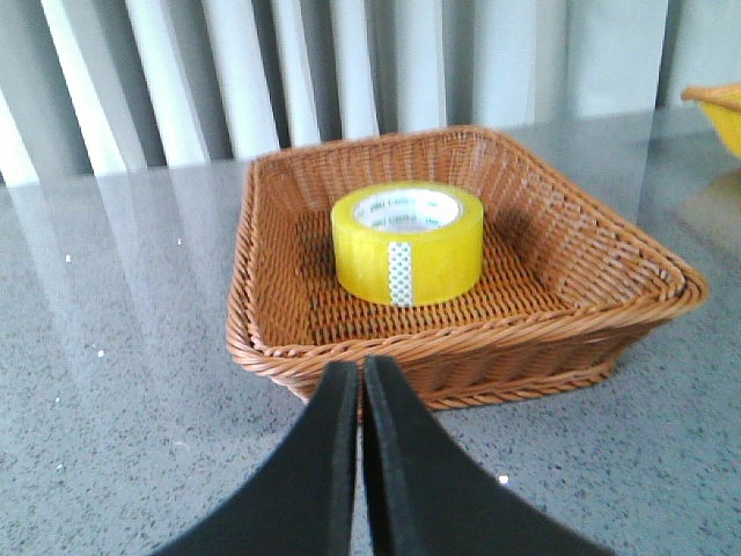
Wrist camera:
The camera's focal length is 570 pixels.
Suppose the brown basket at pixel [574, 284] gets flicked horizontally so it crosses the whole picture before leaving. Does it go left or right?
Left.

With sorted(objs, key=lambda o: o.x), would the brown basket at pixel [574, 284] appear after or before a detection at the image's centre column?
After.

